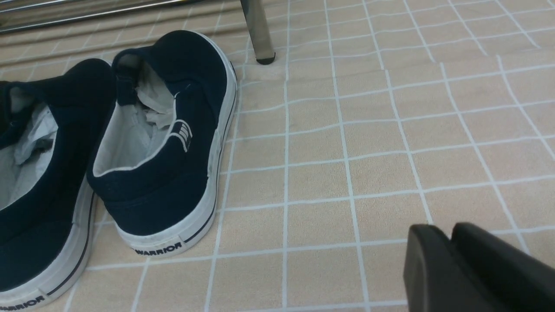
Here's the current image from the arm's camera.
**How far is it from the point at (37, 94) over to the point at (288, 83) in metres?**
0.227 m

**Range to the point at (5, 89) in metres?**
0.298 m

**What is the depth value of the point at (37, 94) in metres?**
0.303 m

**Not the pixel distance, the real one: how far is the point at (109, 131) from the point at (5, 89) in metres?**
0.086 m

